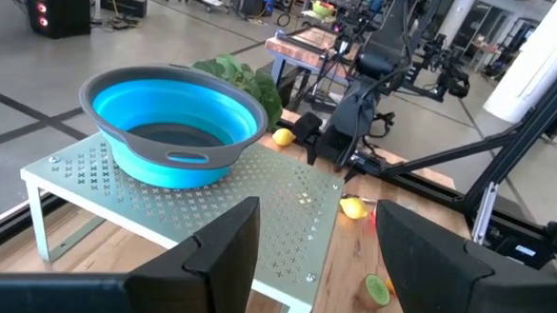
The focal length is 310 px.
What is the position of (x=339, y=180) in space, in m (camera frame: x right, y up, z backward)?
(0.091, -0.036, -0.456)

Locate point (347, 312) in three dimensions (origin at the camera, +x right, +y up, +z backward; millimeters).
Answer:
(103, -234, -452)

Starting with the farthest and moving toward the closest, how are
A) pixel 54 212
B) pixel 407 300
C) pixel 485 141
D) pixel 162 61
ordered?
pixel 162 61, pixel 485 141, pixel 54 212, pixel 407 300

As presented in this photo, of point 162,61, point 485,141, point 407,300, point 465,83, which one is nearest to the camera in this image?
point 407,300

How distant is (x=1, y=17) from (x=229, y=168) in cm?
387.8

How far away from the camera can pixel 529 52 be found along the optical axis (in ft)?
11.62

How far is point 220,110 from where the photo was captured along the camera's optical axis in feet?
1.42

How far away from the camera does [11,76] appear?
2.26m

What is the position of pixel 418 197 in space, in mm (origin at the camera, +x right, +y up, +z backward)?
(363, -106, -782)

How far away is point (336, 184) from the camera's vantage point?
1.468ft

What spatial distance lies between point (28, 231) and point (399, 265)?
0.51 meters

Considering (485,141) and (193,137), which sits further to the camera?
(485,141)

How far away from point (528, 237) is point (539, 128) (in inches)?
11.14

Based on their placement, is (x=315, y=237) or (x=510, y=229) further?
(x=510, y=229)

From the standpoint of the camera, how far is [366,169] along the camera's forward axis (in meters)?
0.78

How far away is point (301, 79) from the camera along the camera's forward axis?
2.80m

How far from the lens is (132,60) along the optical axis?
2.98m

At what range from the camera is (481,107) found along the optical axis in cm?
425.7

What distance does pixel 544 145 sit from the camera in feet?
13.63

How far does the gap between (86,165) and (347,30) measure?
167.3 centimetres

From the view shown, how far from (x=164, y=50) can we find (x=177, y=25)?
116.8cm

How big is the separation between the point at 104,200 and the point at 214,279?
297 mm

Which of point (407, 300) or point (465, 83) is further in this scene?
point (465, 83)
